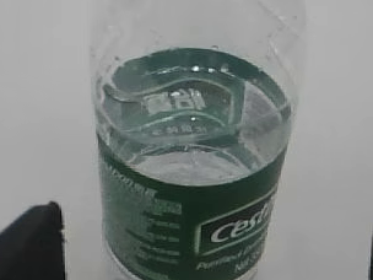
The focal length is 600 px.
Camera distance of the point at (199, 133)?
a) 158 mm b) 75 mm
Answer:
a) 158 mm
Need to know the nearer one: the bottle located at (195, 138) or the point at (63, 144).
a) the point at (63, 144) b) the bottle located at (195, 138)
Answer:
b) the bottle located at (195, 138)
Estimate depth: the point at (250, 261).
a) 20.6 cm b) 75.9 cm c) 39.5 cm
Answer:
a) 20.6 cm
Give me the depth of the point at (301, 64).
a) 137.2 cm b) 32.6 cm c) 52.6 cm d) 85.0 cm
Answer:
b) 32.6 cm
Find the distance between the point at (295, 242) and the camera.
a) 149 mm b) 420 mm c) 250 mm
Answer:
c) 250 mm
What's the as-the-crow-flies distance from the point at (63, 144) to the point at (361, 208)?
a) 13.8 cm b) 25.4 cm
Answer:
a) 13.8 cm
